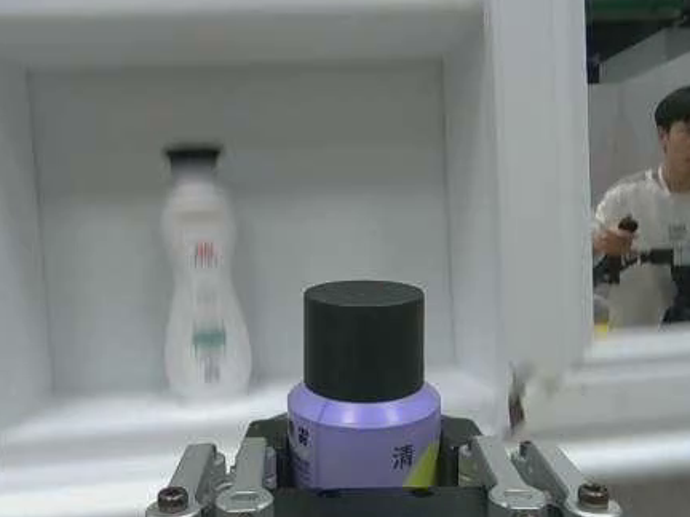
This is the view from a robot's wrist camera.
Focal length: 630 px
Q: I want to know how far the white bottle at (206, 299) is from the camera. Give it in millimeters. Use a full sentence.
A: In this image, the depth of the white bottle at (206, 299) is roughly 353 millimetres.
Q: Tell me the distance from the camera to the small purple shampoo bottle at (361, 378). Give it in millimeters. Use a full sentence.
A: In camera coordinates, the small purple shampoo bottle at (361, 378) has a depth of 177 millimetres.
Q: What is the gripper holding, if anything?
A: a purple bottle with a black cap
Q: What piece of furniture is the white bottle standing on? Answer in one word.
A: shelf
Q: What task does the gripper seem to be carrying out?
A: moving a bottle at a shelf
